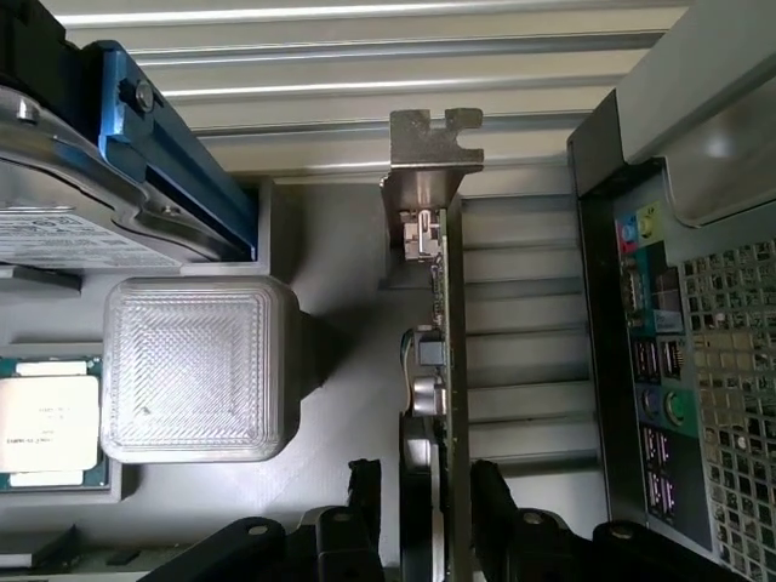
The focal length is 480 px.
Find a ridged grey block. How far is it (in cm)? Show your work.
Position in the image: (195, 370)
Opposite edges: (104, 370), (300, 368)
Span in pixels = sqrt((300 - 104)^2 + (370 - 368)^2) = 196 px
True span: about 2.9 cm
Depth = focal length * true span / span in pixels = 480 * 2.9 / 196 = 7.1 cm
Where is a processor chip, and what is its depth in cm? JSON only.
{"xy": [43, 418], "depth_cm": 19.1}
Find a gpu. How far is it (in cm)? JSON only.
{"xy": [445, 352], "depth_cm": 13.5}
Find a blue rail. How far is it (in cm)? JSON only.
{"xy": [183, 159], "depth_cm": 11.7}
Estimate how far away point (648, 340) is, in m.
0.187
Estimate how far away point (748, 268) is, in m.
0.136
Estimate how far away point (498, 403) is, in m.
0.217
